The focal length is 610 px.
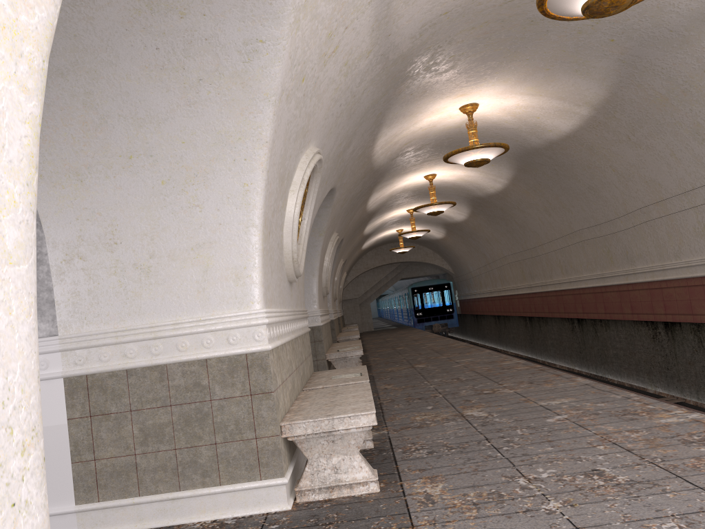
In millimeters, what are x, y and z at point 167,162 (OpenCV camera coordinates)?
(-1123, -621, 3710)

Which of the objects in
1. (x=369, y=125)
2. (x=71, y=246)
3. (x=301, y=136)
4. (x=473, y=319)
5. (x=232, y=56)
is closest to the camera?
(x=232, y=56)

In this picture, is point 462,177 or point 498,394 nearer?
point 498,394

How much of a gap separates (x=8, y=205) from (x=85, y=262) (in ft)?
9.89

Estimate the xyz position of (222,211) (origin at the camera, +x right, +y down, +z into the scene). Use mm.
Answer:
(-817, -334, 3823)

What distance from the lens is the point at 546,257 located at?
15.3 meters

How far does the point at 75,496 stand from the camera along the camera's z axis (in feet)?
12.3

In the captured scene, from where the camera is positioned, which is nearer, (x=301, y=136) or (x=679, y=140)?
(x=301, y=136)

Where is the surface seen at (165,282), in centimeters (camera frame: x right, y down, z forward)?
(-118, 11, 384)

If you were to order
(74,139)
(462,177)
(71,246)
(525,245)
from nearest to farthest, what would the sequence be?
1. (74,139)
2. (71,246)
3. (462,177)
4. (525,245)

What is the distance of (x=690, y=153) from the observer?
8011 mm

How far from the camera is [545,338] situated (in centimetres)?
1686

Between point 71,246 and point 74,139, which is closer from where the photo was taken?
point 74,139

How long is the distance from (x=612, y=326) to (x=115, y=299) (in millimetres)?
10911

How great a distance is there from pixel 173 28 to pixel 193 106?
0.47m

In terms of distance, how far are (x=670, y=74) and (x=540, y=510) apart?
592 cm

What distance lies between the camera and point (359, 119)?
6.92 metres

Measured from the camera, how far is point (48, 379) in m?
3.78

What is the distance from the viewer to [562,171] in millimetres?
11409

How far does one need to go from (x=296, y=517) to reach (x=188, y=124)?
93.8 inches

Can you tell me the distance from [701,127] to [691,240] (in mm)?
2038

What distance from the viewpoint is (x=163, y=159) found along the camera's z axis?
3699mm

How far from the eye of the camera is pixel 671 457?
3.75 metres
